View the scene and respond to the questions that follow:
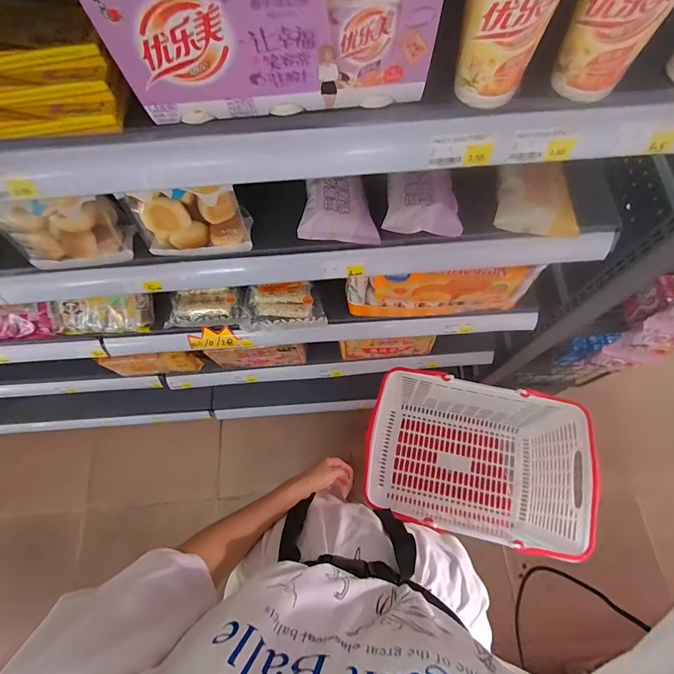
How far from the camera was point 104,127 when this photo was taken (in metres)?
0.346

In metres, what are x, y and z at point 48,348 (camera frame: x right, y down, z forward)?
(-0.582, 0.023, 0.764)

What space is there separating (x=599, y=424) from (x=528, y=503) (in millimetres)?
738

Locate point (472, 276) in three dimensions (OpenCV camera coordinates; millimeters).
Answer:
(219, -97, 613)

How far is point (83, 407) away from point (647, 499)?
1.888m

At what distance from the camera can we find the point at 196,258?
1.753ft

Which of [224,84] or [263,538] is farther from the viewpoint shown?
[263,538]

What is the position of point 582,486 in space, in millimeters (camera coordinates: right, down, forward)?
(470, 285, 727)

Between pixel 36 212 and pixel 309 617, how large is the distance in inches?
20.53

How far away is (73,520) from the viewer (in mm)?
1306

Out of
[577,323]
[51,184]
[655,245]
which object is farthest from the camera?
[577,323]

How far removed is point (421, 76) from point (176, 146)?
231mm

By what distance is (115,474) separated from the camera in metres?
1.332

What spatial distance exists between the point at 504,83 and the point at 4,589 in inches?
74.39

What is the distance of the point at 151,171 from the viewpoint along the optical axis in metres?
0.370

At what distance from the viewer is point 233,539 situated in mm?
476

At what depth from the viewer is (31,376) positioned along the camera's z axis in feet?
3.159

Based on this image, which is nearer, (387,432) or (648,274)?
(648,274)

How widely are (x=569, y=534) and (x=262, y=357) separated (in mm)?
729

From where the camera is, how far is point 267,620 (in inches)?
10.91

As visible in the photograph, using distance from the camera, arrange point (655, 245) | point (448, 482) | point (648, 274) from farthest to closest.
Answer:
point (448, 482) → point (648, 274) → point (655, 245)

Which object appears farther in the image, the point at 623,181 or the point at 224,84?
the point at 623,181

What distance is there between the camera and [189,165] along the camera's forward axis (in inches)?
14.56
